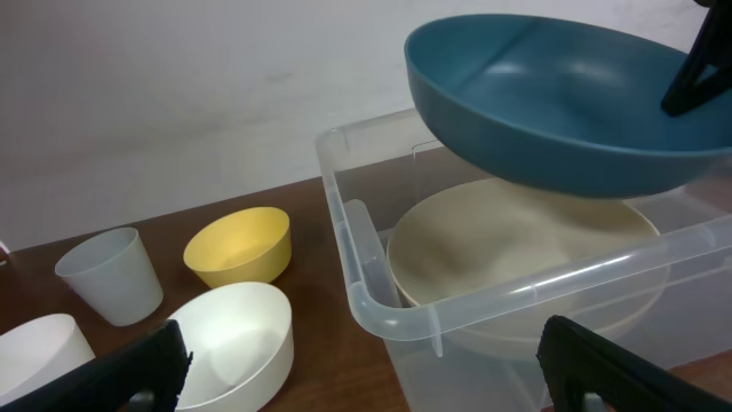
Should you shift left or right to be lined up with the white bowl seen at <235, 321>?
Left

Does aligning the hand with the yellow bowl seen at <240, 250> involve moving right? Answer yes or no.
No

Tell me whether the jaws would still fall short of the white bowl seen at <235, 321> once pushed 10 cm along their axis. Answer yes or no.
Yes

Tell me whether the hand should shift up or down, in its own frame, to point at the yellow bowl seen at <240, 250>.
Down

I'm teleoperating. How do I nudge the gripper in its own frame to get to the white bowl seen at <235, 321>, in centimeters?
Left 12 cm, down 17 cm, forward 19 cm

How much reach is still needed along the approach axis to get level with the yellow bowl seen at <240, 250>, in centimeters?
Approx. 31 cm

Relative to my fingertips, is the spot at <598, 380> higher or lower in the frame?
Lower

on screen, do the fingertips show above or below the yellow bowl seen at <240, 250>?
Below

